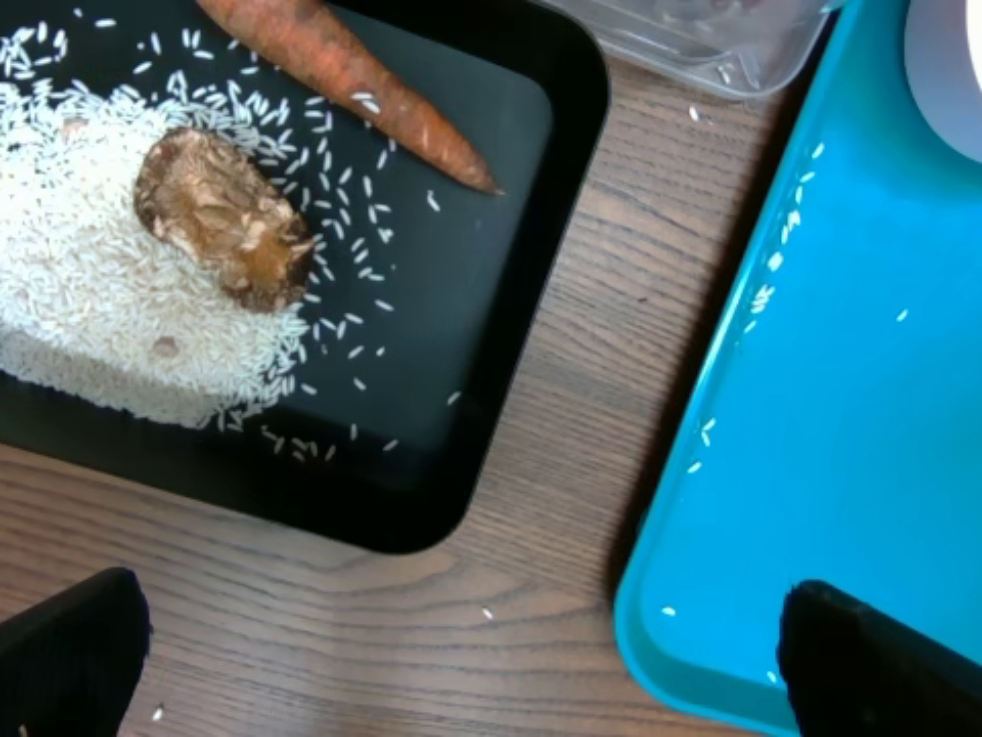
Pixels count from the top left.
alignment move for the black tray at 498,58? Roughly is fine. Answer in a sentence.
To point right at the black tray at 498,58, I need to shift 0.01 m to the right and 0.07 m up.
Suppose you drive the end effector forward by 0.46 m. Would you still come up short of the black tray at 498,58? Write 1 for yes and 0 for no.
0
Which do the jaws come closer to, the carrot or the teal tray at 895,467? Answer in a sentence.
Between the teal tray at 895,467 and the carrot, the end-of-arm tool is nearest to the carrot.
